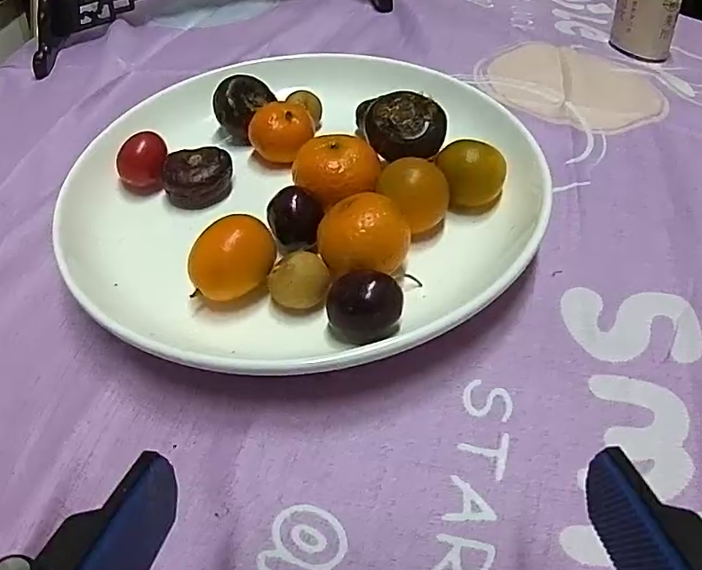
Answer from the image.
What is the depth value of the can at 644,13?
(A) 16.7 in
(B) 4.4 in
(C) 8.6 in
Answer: A
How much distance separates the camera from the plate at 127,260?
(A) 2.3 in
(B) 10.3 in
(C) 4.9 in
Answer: B
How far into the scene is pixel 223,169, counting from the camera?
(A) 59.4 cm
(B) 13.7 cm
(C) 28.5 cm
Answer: C
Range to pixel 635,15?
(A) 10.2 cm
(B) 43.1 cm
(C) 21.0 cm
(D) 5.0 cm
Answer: B
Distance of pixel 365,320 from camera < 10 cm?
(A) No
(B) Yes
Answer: A
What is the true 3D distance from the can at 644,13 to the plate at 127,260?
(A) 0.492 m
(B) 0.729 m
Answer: A
